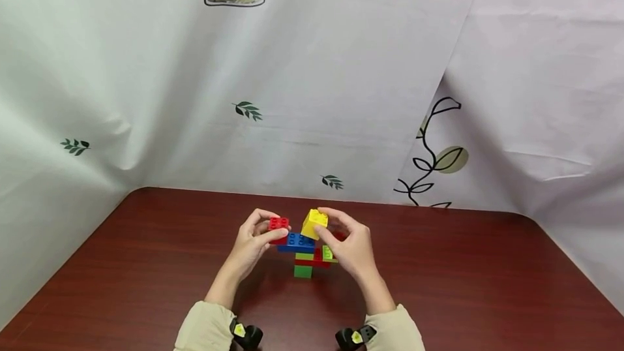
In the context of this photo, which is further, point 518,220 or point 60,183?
point 518,220

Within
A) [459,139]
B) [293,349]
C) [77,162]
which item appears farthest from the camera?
[459,139]

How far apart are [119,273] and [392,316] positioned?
1.540 ft

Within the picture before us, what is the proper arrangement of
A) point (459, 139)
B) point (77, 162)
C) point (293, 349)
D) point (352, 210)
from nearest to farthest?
point (293, 349) < point (77, 162) < point (459, 139) < point (352, 210)

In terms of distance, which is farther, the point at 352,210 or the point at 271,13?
the point at 352,210

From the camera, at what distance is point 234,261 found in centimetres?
45.0

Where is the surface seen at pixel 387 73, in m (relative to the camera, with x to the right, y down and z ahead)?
(0.139, -0.209, 0.555)

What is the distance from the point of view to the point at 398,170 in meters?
0.705

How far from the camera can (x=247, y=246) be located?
0.460 meters

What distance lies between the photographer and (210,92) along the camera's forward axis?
57.9 cm

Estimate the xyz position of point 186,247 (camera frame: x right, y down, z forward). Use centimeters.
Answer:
(-26.5, 16.9, 62.7)

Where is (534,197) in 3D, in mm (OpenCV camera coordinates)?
(471, 52, 682)

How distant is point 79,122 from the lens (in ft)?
1.711

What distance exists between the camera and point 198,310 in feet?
1.311

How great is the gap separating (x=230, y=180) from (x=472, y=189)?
0.580m

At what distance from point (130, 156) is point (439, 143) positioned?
687 mm

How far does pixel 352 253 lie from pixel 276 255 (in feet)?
0.668

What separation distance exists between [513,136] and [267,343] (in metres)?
0.590

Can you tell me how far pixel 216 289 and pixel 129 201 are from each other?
45.4cm

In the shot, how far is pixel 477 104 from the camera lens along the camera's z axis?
576 mm

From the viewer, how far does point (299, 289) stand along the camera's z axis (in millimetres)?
550

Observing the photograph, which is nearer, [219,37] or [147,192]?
[219,37]

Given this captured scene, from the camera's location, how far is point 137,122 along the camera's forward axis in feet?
1.982
